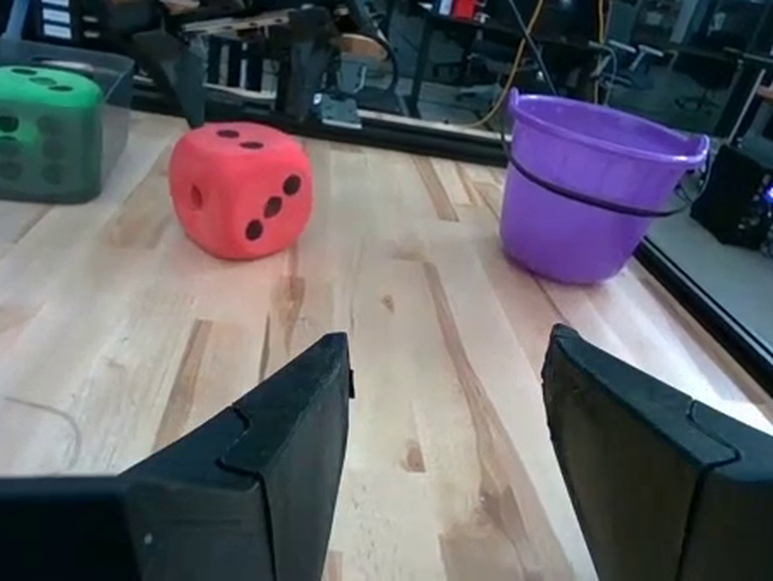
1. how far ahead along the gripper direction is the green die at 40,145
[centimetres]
32.0cm
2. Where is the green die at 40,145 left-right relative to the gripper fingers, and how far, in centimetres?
27.8cm to the left
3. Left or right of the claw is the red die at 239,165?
Left
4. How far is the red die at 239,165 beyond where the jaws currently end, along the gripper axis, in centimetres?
27.6cm
